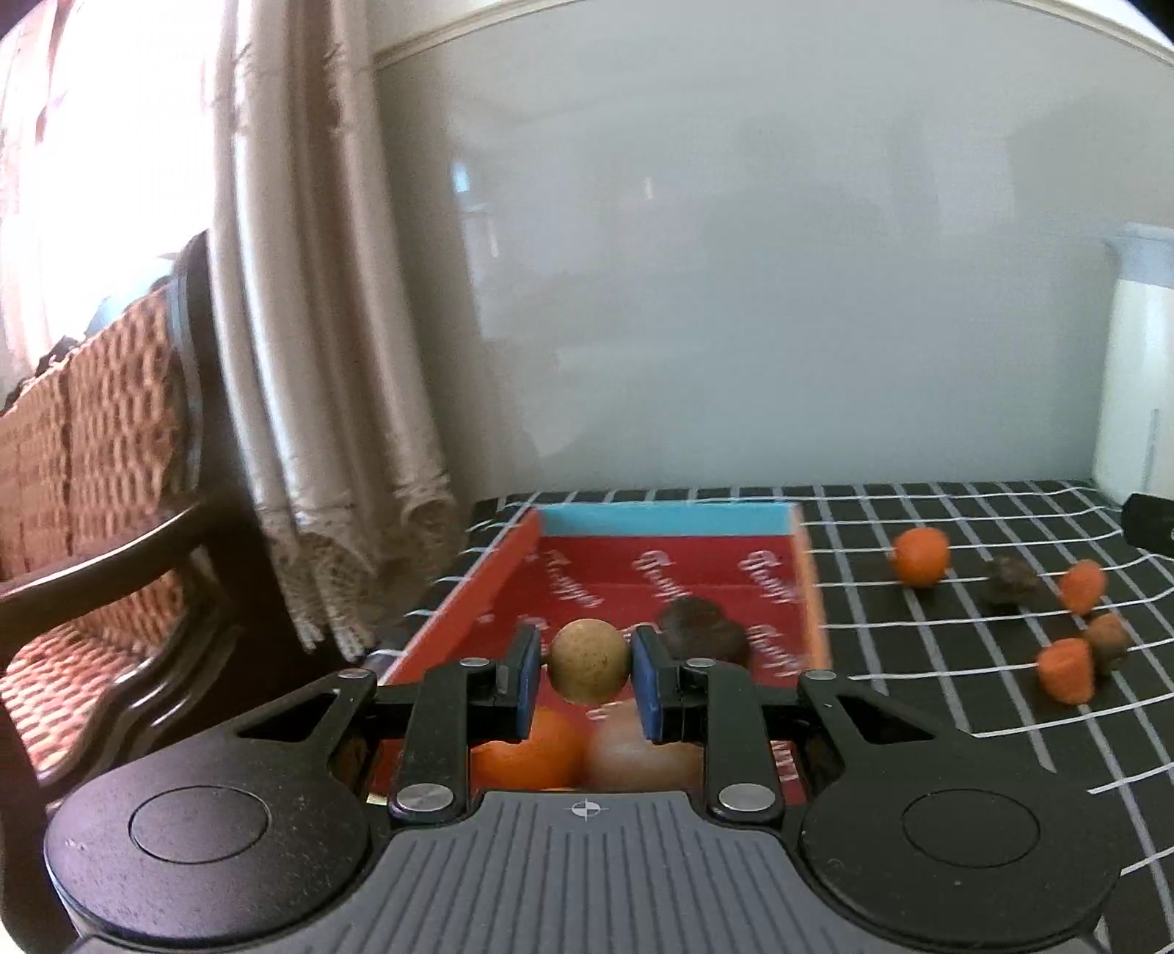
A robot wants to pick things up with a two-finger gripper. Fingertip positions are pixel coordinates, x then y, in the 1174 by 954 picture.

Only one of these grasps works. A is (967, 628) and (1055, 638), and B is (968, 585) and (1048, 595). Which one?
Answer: B

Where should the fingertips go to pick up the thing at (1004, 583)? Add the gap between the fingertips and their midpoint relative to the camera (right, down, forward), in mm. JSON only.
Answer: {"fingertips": [[956, 586], [1060, 604]], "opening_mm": 76, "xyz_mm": [261, 53, 265]}

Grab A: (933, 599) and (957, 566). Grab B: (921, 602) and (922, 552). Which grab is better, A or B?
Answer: B

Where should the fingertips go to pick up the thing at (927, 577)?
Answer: [[875, 589], [961, 560]]

